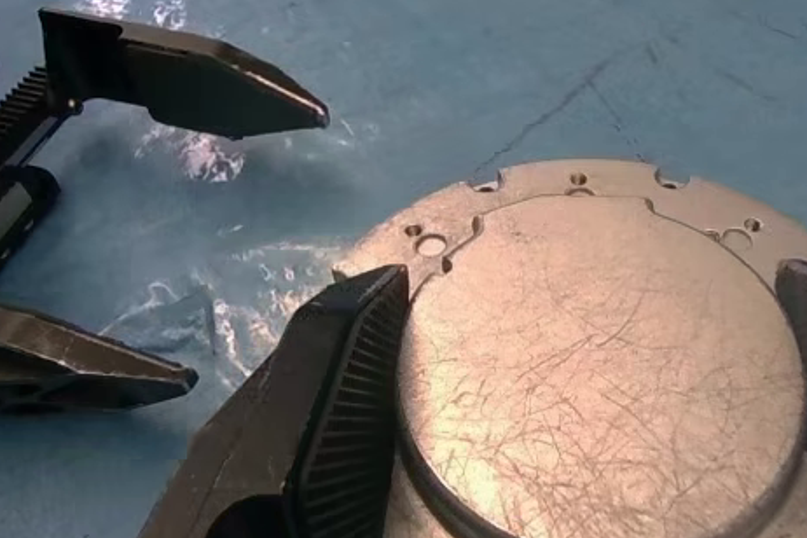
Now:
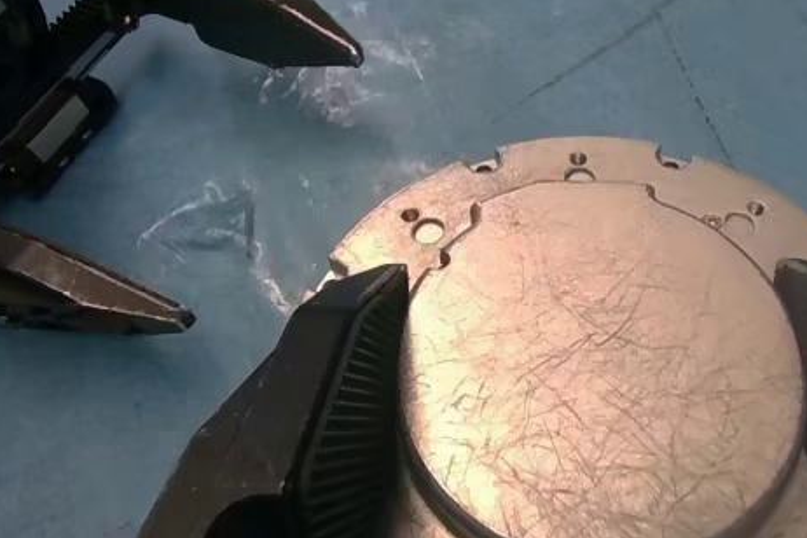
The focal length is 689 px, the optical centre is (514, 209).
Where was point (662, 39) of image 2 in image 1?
[599, 102]
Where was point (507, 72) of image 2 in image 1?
[457, 145]
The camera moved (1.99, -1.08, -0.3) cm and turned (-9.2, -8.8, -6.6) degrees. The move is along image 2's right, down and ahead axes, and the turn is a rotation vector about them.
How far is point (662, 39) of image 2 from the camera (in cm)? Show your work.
Match in image 1: (599, 102)
Lens distortion: small
Corrected for the turn = (599, 102) rotated by (9.2, 8.8, 6.6) degrees = (734, -3)
Parallax in x = 734 − 662 = 72 px
Pixels from centre = 734 − 514 = 220 px
Depth = (focal length × move right − pixels from centre × move ahead) ÷ parallax = (689 × 1.99 − 220 × (-0.3)) ÷ 72 = (1371.11 − (-66)) ÷ 72 = 1437.11 ÷ 72 = 20.0 cm
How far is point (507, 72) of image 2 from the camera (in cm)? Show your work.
Match in image 1: (457, 145)
Lens distortion: small
Corrected for the turn = (457, 145) rotated by (9.2, 8.8, 6.6) degrees = (577, 31)
Parallax in x = 577 − 507 = 70 px
Pixels from centre = 577 − 514 = 63 px
Depth = (focal length × move right − pixels from centre × move ahead) ÷ parallax = (689 × 1.99 − 63 × (-0.3)) ÷ 70 = (1371.11 − (-18.9)) ÷ 70 = 1390.01 ÷ 70 = 19.9 cm
